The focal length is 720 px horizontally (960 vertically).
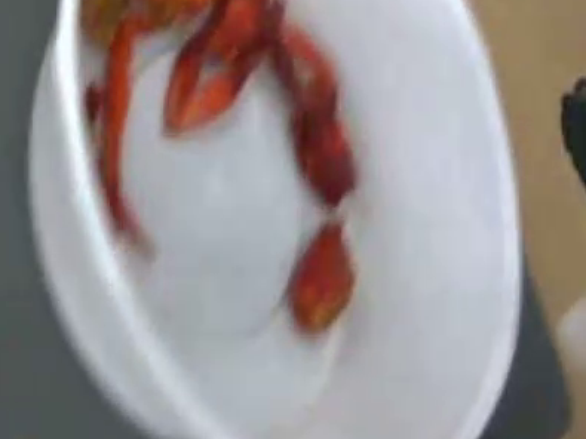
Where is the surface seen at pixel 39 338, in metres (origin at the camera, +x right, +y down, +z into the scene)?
(-0.105, 0.037, 0.293)

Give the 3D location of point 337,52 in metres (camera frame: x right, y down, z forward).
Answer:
(0.024, -0.069, 0.396)

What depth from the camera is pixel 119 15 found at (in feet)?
1.078

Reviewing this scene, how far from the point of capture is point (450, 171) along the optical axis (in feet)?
1.220

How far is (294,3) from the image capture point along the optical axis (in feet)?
1.288

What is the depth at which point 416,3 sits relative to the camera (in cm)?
37.1

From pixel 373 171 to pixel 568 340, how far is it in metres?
0.216

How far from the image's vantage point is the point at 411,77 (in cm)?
38.1

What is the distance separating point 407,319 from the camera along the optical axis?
0.361 meters

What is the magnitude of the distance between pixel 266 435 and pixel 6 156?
15.0 cm

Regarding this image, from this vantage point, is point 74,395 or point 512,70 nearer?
point 74,395

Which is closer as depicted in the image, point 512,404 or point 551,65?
point 512,404

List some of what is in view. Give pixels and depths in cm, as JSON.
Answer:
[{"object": "white bowl", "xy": [275, 159], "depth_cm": 38.4}]

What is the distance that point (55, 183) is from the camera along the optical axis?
257 mm

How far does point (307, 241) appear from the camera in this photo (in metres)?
0.387

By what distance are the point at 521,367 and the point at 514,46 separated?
0.632ft

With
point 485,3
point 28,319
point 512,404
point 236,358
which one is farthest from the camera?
point 485,3

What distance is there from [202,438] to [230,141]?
0.527ft
